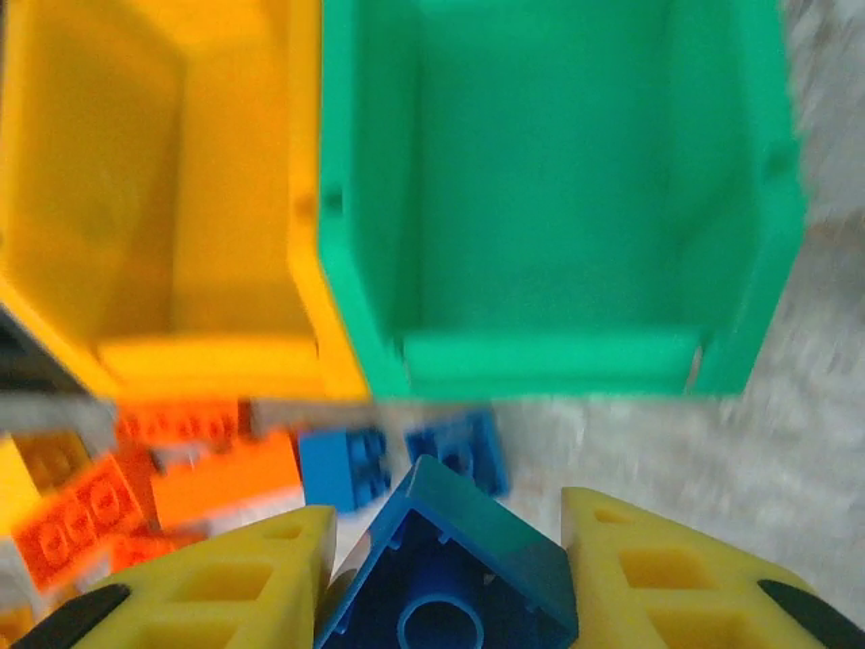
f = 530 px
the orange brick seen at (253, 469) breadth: 20 mm
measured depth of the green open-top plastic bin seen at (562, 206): 208 mm
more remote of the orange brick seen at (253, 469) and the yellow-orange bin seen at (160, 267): the yellow-orange bin
